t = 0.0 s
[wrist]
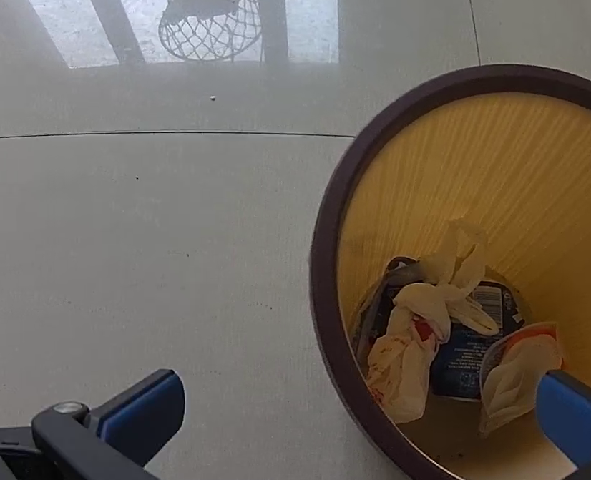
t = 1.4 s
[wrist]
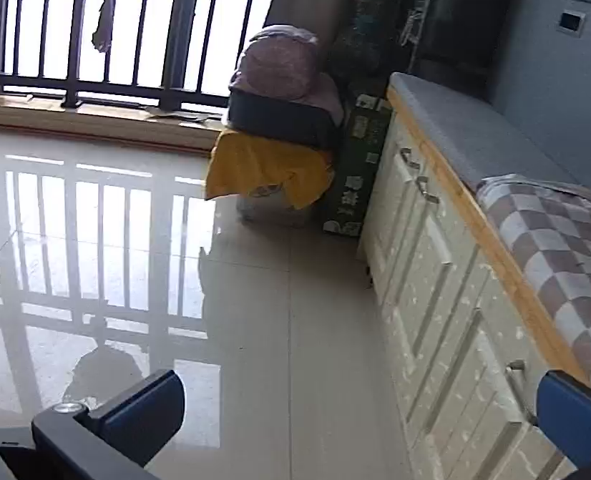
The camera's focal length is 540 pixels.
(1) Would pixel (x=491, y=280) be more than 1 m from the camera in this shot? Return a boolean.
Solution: False
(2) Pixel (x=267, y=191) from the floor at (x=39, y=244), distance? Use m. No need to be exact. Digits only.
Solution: 0.69
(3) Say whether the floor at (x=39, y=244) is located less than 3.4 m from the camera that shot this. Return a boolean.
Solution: True
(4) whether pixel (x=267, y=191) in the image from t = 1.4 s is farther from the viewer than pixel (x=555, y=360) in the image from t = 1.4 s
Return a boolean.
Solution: True
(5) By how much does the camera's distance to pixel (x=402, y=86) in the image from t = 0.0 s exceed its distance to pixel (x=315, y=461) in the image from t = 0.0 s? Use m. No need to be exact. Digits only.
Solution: 0.14
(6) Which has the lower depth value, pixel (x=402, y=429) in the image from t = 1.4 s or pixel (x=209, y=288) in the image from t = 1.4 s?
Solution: pixel (x=402, y=429) in the image from t = 1.4 s
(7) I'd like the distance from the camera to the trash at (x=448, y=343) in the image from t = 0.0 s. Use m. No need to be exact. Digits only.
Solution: 0.43
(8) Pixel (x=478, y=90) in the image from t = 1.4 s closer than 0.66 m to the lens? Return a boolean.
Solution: False
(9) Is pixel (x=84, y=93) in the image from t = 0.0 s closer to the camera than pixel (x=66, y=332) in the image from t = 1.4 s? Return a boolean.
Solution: True
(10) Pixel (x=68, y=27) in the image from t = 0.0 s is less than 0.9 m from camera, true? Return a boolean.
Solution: True
